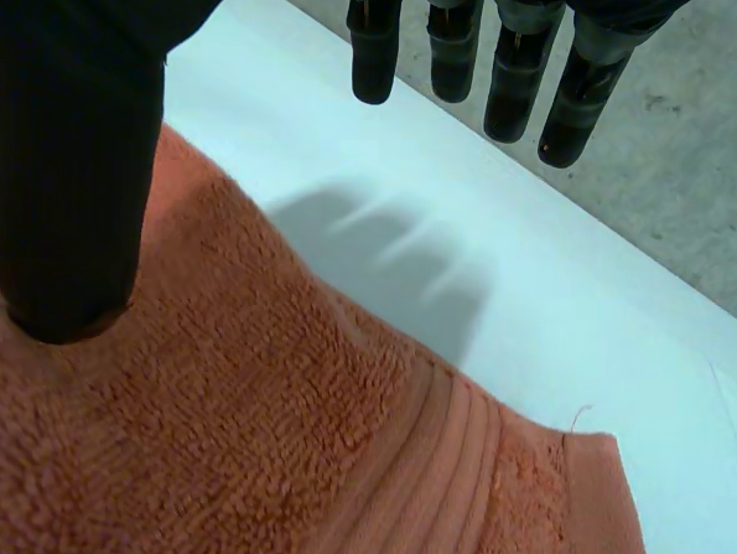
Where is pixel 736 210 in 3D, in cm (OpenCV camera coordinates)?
(31.6, -5.8, 42.4)

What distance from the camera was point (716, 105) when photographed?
0.403 metres

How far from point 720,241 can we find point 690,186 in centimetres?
5.6

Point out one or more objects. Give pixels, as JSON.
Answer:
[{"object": "towel", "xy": [212, 452]}]

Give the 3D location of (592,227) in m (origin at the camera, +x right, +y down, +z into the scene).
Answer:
(0.197, -0.044, 0.433)

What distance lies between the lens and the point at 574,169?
463mm

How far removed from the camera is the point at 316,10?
504 mm

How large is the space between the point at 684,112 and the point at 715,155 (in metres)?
0.045

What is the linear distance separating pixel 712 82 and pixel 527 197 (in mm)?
174

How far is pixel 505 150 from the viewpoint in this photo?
476 millimetres

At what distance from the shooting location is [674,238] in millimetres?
450

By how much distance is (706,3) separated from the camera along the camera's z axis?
0.383 metres

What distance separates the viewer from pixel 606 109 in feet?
1.429

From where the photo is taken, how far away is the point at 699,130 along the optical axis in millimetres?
414

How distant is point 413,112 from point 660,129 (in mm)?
215
